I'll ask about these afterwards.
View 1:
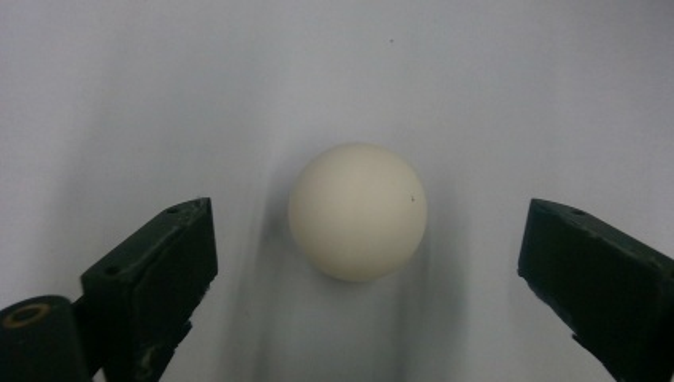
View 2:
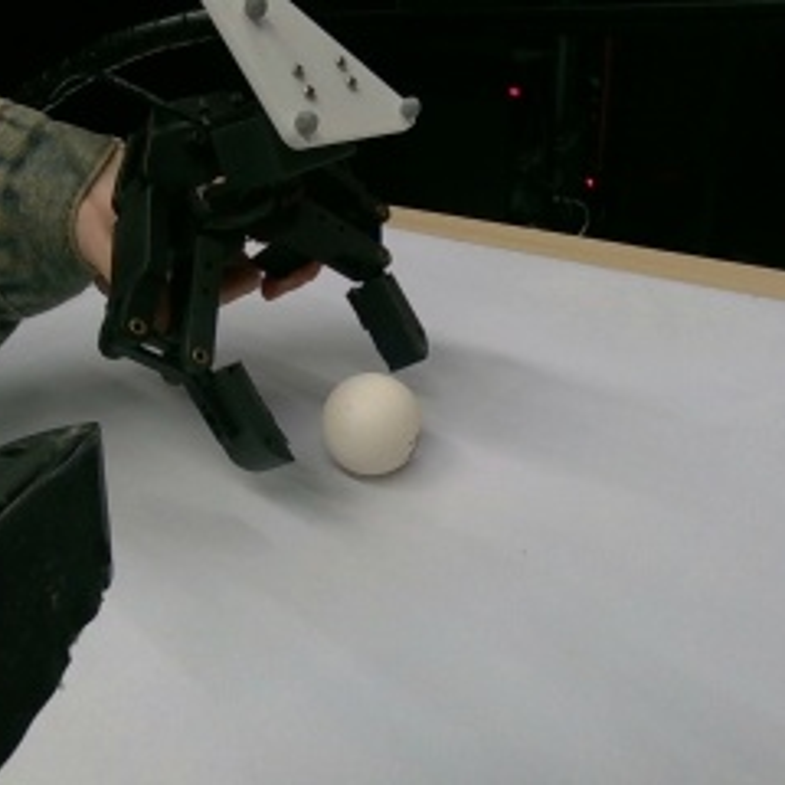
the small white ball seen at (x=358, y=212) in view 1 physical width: 0.038m.
